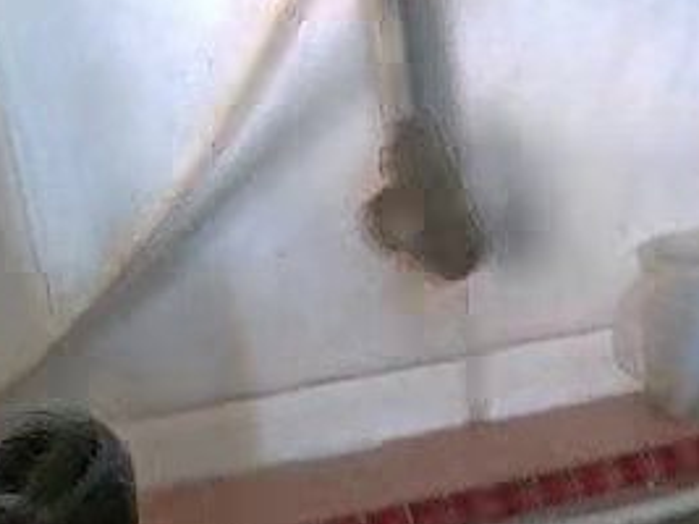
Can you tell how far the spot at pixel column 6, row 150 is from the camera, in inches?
17.6 inches

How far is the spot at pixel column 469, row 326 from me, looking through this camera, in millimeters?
505 millimeters

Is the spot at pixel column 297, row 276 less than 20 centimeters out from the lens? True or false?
false

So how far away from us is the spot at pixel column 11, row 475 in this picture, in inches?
3.3 inches

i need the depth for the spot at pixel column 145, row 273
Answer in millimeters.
468 millimeters

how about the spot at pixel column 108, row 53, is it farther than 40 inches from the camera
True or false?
false

